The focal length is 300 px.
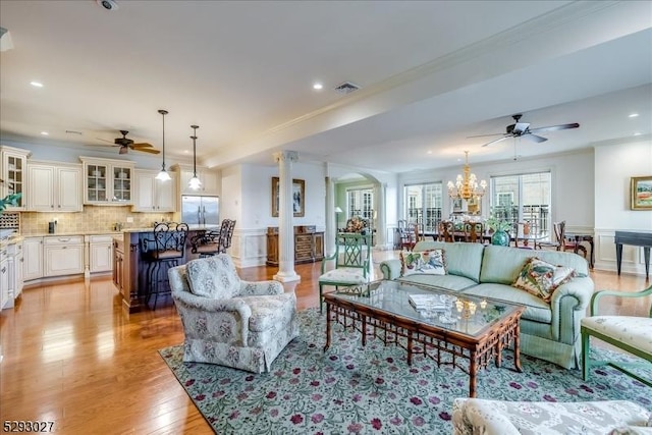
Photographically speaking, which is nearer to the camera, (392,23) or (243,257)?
(392,23)

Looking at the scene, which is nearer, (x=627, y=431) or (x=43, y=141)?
(x=627, y=431)

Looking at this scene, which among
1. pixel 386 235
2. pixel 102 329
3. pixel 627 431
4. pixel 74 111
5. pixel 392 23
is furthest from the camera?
pixel 386 235

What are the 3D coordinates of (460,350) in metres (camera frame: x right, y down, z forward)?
(1.21, 1.20, 2.65)

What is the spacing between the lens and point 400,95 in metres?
3.41

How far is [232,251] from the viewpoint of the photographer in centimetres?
776

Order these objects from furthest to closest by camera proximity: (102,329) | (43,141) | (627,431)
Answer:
1. (43,141)
2. (102,329)
3. (627,431)

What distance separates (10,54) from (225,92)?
2053 mm

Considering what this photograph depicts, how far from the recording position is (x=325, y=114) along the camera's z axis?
442 centimetres

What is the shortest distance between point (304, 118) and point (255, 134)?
59.3 inches

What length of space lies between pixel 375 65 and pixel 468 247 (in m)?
2.44

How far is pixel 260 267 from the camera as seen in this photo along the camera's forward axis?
7.31 meters

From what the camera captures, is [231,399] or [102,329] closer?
[231,399]

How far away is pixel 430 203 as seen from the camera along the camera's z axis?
1050 cm

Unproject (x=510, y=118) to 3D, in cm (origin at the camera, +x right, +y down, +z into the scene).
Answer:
(298, -159, 477)

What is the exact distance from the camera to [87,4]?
228cm

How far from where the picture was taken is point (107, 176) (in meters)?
6.60

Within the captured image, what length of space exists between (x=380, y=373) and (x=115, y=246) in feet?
15.7

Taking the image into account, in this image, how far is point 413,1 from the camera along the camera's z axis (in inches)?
89.0

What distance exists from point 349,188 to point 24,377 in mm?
11980

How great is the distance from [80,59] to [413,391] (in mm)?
4410

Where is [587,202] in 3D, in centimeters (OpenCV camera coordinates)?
(630, -37, 713)

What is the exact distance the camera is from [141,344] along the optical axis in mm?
3037
